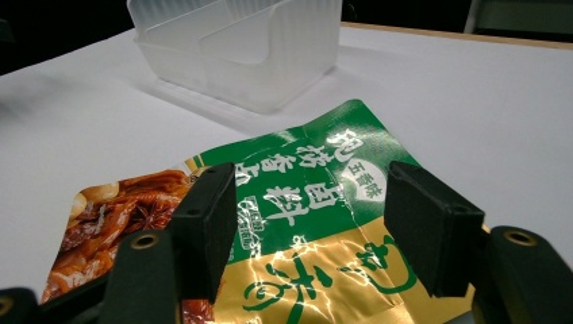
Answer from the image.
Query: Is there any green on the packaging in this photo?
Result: Yes, part of the packaging is green.
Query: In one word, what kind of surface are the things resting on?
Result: Table
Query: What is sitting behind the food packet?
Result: A translucent plastic container is behind the food packet.
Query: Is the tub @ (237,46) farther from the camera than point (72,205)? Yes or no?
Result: Yes
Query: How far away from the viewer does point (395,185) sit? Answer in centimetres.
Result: 9.4 centimetres
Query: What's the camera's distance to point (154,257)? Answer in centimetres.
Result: 6.1 centimetres
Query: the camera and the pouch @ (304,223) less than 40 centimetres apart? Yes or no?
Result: Yes
